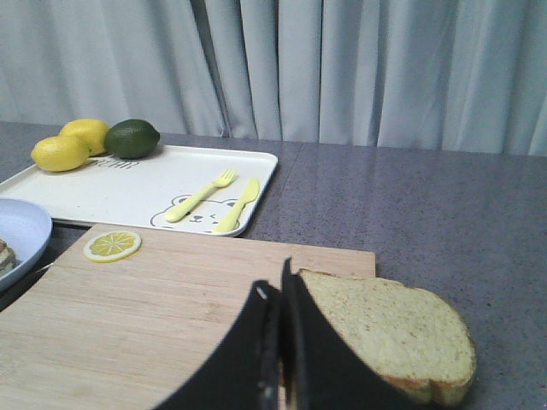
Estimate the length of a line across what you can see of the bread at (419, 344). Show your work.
True span ~ 14.1 cm
Opposite edges: (325, 273), (471, 383)
Apparent span = sqrt((471 - 325)**2 + (383 - 273)**2) = 183 px
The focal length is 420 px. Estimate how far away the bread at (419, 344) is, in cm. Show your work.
Distance = focal length * true span / apparent span = 420 * 14.1 / 183 = 32.4 cm
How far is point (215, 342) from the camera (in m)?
0.34
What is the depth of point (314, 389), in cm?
6.6
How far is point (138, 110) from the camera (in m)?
0.86
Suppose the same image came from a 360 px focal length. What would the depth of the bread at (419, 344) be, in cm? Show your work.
Distance = focal length * true span / apparent span = 360 * 14.1 / 183 = 27.7 cm
